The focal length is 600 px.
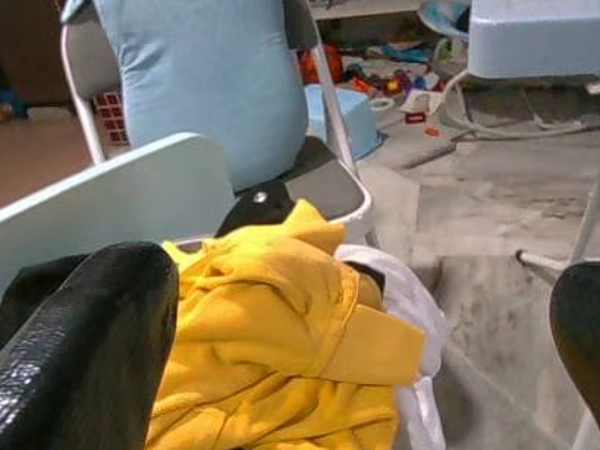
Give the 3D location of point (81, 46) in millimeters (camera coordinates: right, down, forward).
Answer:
(-345, -284, 981)

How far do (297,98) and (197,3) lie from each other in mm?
211

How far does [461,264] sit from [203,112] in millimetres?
725

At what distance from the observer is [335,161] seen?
1014 mm

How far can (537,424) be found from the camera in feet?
3.264

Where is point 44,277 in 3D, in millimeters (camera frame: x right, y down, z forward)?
(-203, 43, 492)

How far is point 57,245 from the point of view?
0.563 metres

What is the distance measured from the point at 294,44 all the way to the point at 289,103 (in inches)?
5.50

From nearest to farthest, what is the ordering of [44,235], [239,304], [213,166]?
[239,304] < [44,235] < [213,166]

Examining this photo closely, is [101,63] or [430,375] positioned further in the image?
[101,63]

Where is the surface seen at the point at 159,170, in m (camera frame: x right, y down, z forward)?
(-0.140, -0.054, 0.616)

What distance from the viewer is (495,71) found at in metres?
0.451

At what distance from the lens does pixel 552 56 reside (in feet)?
1.424

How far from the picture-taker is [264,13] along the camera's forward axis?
974mm

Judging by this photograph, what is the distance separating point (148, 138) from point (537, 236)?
945 millimetres

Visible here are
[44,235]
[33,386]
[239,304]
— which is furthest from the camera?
[44,235]

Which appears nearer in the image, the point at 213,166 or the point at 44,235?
the point at 44,235

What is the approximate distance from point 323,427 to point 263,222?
21.1 cm

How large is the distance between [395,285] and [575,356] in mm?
351

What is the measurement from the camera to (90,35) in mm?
981

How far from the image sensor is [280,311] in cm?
33.2

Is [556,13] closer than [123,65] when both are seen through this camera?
Yes

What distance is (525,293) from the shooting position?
126.0 centimetres
